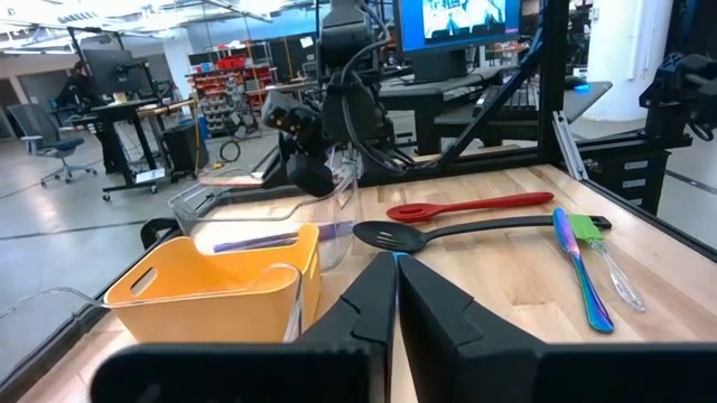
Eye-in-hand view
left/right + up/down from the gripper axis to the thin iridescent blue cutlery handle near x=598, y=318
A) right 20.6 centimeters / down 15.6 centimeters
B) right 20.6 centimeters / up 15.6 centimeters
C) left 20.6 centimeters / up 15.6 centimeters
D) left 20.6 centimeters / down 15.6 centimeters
A

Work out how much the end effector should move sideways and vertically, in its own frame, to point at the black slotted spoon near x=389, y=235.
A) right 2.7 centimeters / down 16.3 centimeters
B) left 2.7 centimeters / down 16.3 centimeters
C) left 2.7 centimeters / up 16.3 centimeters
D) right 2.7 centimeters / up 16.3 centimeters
A

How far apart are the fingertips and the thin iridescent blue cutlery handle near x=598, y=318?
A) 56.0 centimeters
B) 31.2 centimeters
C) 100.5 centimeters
B

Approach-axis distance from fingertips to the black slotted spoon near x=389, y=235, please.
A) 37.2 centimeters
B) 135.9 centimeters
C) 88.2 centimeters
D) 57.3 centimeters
A

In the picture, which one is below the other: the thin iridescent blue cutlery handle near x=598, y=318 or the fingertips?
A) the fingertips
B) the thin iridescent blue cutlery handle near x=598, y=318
B

